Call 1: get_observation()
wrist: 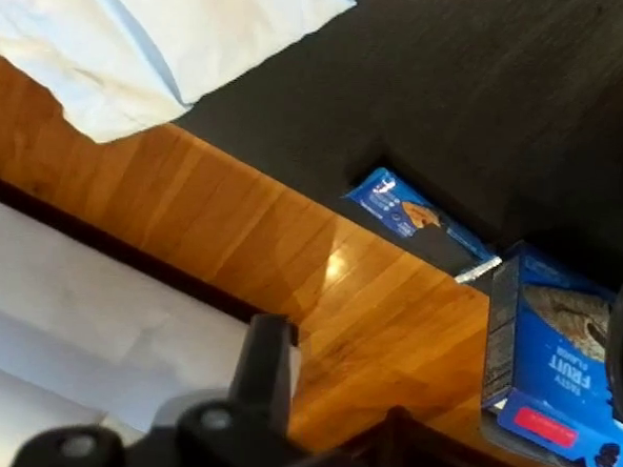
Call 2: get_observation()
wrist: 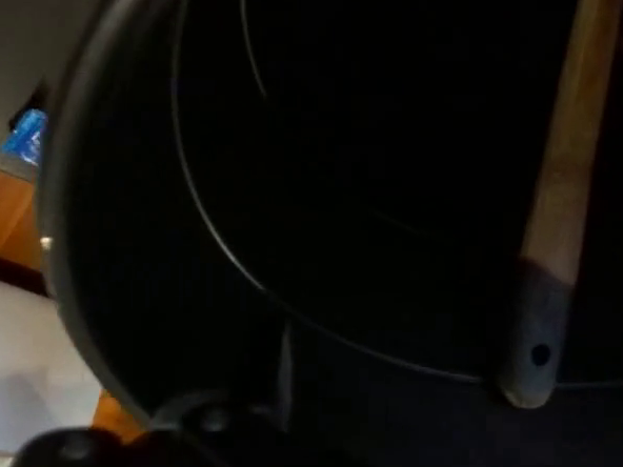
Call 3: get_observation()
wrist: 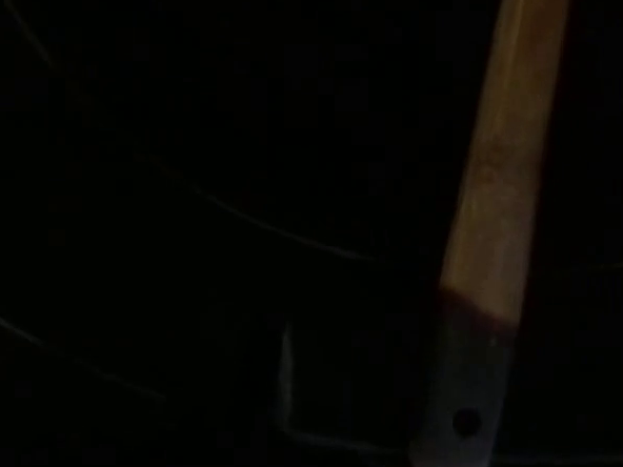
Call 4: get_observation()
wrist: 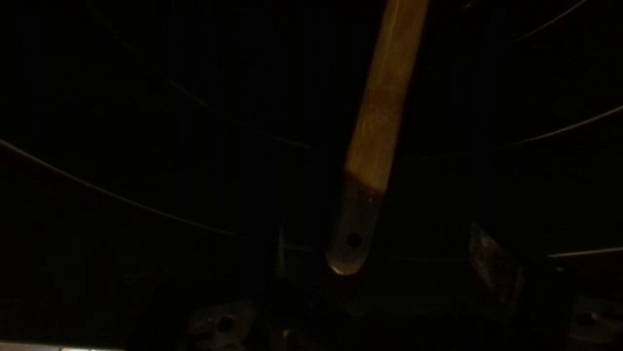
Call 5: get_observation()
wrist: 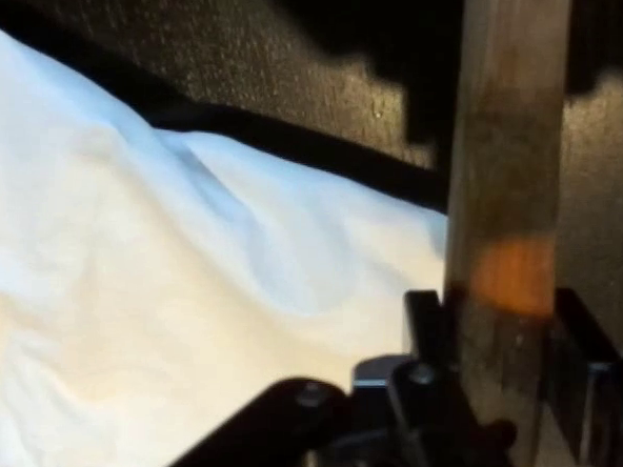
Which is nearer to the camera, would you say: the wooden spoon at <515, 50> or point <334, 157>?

The wooden spoon at <515, 50>.

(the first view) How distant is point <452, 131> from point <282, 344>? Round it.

46cm.

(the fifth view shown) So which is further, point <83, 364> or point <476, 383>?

Point <83, 364>.

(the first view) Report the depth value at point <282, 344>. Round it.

14cm.

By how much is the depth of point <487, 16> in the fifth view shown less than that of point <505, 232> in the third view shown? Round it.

3cm.

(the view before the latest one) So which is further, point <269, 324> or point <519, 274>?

Point <519, 274>.

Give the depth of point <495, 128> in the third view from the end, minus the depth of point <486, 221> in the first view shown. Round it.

-46cm.

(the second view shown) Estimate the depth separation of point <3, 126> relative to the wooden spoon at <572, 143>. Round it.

25cm.

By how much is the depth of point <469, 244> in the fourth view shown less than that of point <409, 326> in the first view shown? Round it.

190cm.

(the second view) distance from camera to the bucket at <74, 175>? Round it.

12cm.

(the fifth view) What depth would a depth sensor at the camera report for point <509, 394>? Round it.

16cm.

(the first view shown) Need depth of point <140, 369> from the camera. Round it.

178cm.

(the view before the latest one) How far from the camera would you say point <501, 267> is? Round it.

14cm.

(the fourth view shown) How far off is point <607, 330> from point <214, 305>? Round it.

12cm.

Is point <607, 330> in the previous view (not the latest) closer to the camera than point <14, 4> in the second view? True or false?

True.

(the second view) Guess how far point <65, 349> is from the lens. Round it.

178cm.

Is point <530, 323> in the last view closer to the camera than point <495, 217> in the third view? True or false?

True.

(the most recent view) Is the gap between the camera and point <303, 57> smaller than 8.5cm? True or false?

False.

